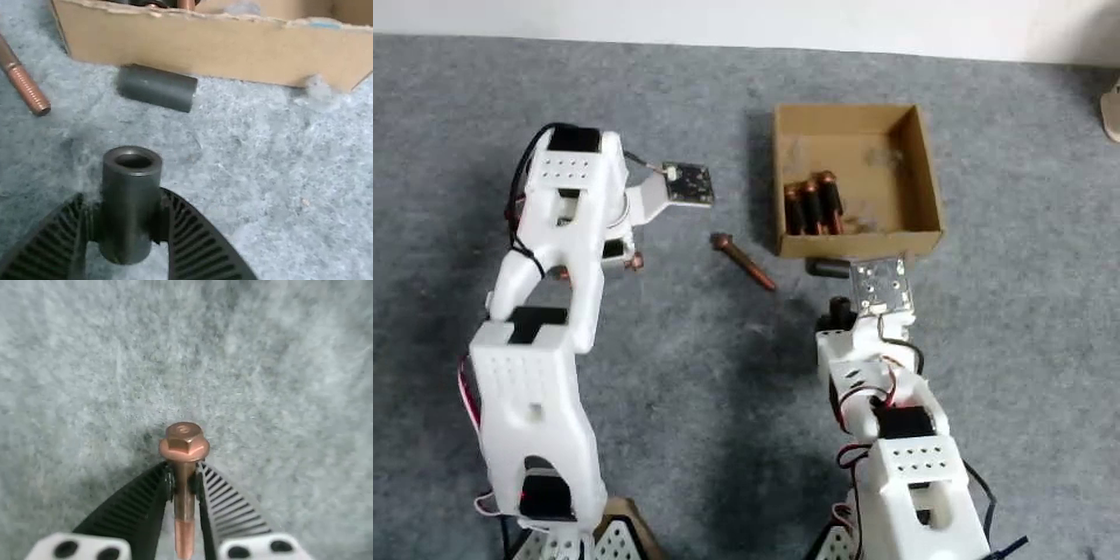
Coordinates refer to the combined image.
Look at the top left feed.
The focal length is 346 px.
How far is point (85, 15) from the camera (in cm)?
14.9
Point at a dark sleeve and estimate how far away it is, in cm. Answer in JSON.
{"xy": [130, 194], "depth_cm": 10.4}
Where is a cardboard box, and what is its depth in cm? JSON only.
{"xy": [214, 37], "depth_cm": 15.3}
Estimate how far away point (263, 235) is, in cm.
15.2
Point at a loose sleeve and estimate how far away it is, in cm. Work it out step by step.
Pixel: (158, 88)
Edges: (151, 105), (159, 70)
Span in the image = √((159 - 151)² + (105 - 70)²) = 36 px
Physical span ≈ 1.7 cm
Depth = focal length · physical span / span in the image = 346 · 1.7 / 36 = 16.3 cm
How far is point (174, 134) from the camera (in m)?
0.170
